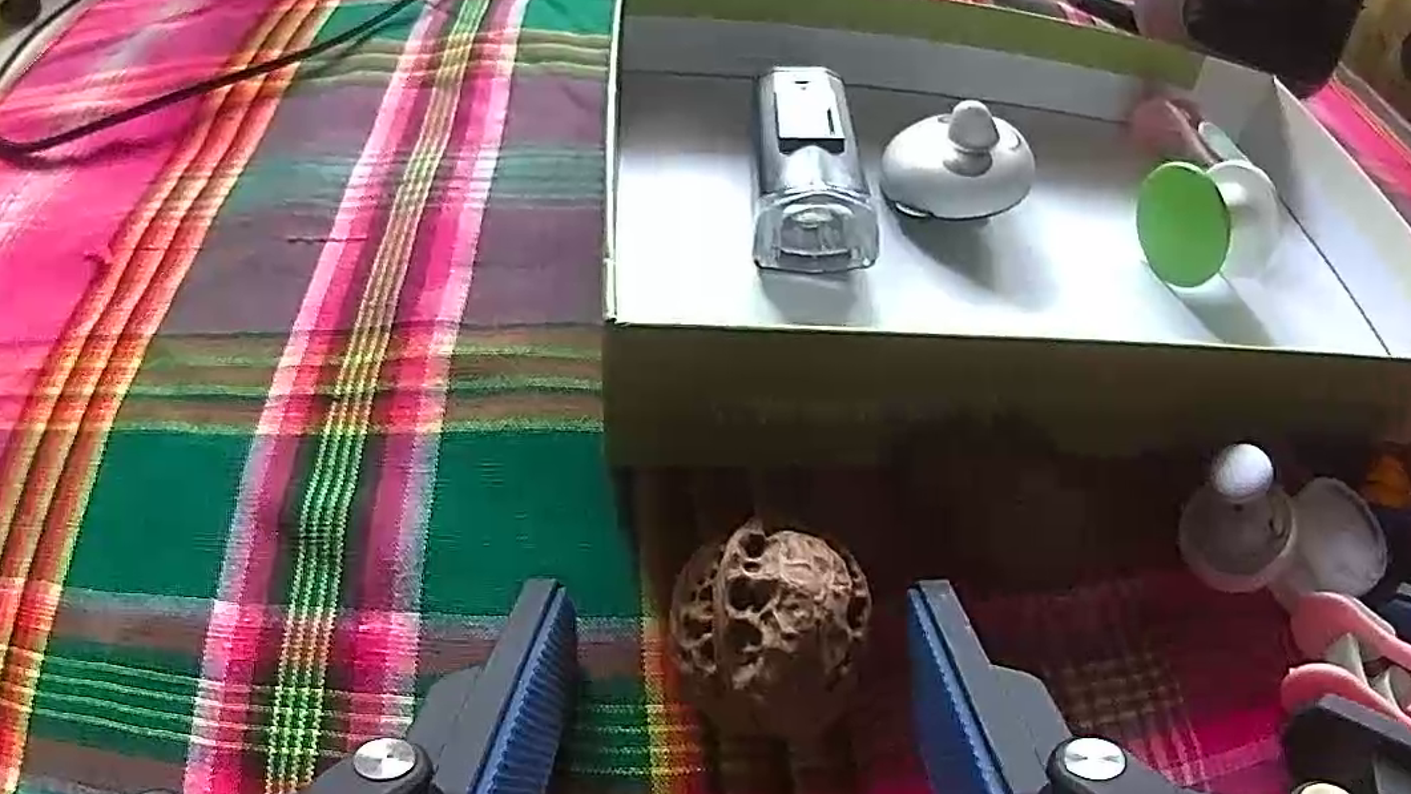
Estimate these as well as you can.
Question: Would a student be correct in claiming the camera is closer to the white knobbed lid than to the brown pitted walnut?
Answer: No.

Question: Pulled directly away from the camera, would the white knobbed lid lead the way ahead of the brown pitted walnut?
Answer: Yes.

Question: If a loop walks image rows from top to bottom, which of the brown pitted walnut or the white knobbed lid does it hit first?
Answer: The white knobbed lid.

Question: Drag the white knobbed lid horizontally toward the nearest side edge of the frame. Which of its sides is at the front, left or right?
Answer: Right.

